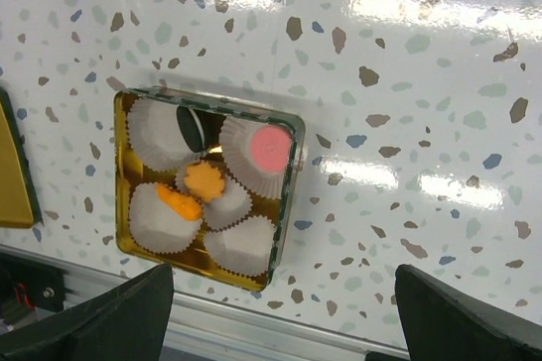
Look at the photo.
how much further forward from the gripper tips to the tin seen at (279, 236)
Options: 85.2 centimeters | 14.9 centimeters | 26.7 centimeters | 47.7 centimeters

14.9 centimeters

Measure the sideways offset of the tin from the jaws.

left: 0.6 centimeters

